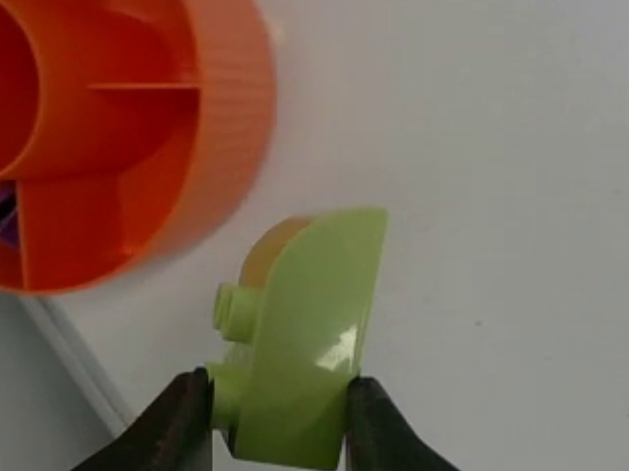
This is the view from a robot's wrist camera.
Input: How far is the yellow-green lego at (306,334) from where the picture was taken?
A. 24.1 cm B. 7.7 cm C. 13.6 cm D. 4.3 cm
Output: C
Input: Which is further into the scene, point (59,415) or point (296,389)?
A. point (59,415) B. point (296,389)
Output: A
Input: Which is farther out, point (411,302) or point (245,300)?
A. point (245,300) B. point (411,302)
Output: B
